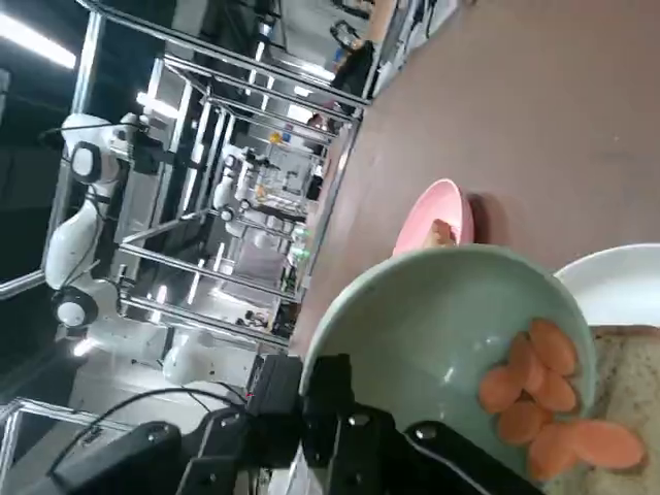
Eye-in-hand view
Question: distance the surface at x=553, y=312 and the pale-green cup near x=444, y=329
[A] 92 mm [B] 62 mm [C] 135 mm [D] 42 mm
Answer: D

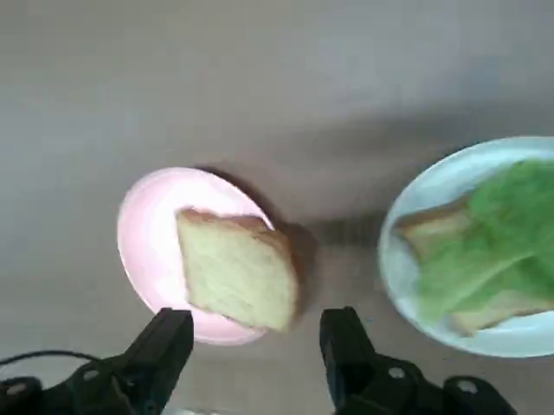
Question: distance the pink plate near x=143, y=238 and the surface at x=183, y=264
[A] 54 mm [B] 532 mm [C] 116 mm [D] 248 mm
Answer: A

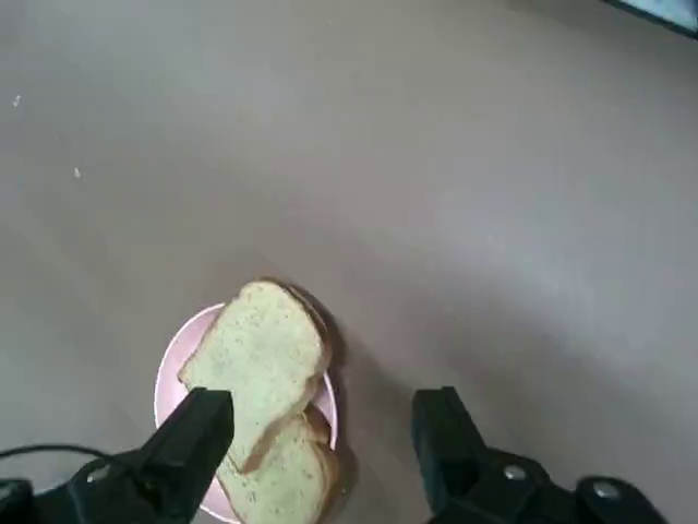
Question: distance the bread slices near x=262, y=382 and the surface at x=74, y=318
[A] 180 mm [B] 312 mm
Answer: B

